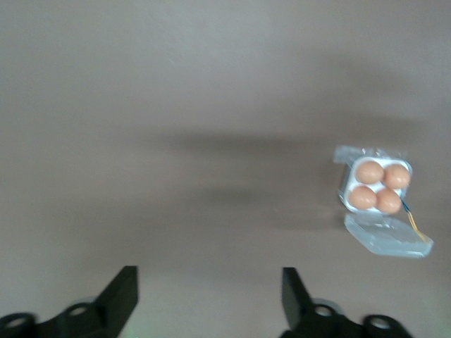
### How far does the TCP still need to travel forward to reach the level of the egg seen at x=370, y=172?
28.1 cm

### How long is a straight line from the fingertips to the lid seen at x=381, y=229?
39.4 cm

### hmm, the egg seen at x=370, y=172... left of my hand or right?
right

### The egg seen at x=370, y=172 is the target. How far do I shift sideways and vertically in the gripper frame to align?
24.1 cm right, 3.8 cm up

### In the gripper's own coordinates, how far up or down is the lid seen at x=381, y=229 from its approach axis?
5.8 cm down

